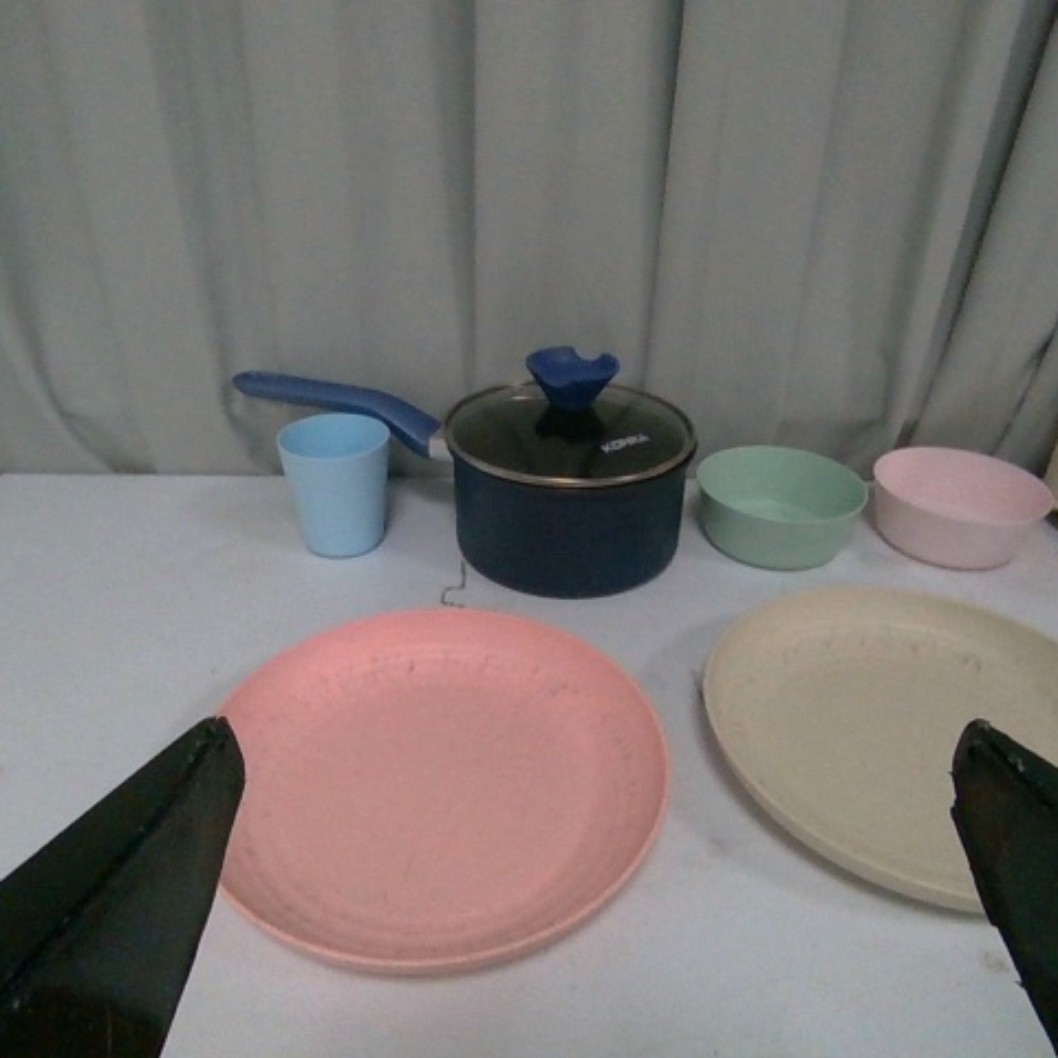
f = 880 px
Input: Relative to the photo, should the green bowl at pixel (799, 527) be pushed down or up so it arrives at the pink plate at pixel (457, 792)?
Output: down
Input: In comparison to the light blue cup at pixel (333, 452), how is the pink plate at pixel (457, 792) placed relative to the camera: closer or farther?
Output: closer
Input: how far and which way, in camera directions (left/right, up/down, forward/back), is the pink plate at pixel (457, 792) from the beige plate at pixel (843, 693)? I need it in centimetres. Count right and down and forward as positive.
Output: [-21.3, 3.8, -6.0]
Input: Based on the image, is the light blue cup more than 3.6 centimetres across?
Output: yes
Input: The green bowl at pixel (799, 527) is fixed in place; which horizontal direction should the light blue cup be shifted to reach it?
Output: right
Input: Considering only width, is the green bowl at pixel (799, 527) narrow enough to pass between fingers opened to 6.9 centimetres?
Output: no
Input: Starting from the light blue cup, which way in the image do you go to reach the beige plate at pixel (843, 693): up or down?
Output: down
